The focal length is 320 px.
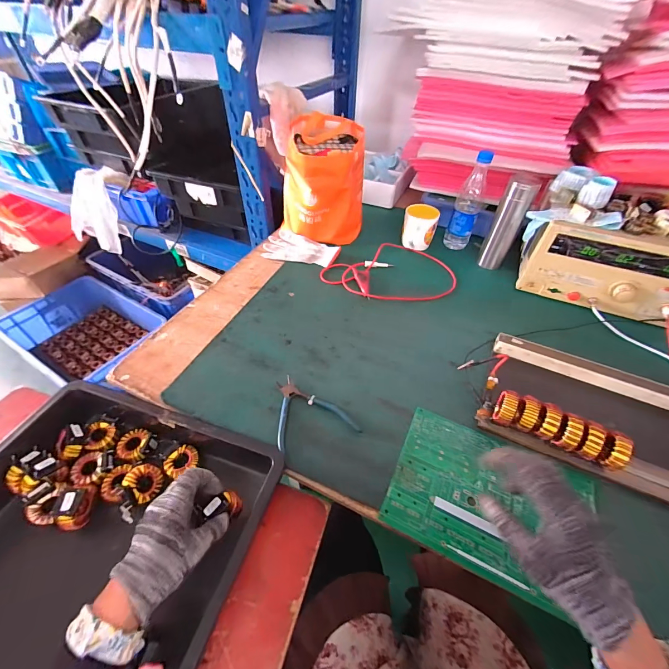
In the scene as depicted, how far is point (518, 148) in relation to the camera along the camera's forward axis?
0.819m

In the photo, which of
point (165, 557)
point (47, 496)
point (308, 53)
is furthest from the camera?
point (308, 53)

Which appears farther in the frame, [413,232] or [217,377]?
[413,232]

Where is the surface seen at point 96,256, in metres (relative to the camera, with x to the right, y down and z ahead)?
(-1.141, -0.373, 1.523)

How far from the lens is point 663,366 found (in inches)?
22.86

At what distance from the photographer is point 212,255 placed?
3.692 feet

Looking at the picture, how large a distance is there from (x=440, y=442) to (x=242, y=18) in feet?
2.749

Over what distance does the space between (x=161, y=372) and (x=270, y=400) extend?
20.5 centimetres

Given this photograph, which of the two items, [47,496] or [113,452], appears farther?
[113,452]

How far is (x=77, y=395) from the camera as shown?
48.0 cm

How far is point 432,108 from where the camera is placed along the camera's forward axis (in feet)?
2.783

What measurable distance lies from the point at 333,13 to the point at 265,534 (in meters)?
1.307

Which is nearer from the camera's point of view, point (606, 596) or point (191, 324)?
point (606, 596)

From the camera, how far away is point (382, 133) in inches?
46.60

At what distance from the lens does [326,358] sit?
588 mm

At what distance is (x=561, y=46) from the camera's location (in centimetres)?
67.9

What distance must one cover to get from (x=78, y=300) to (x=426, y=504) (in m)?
1.749

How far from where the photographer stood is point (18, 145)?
1.128 metres

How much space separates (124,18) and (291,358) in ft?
2.338

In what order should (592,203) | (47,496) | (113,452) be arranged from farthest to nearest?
(592,203)
(113,452)
(47,496)

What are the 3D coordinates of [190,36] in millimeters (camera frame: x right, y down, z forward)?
(-295, -611, 651)

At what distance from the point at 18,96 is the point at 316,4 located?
112.2 cm

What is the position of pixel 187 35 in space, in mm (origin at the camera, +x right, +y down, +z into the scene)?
(-303, -613, 652)
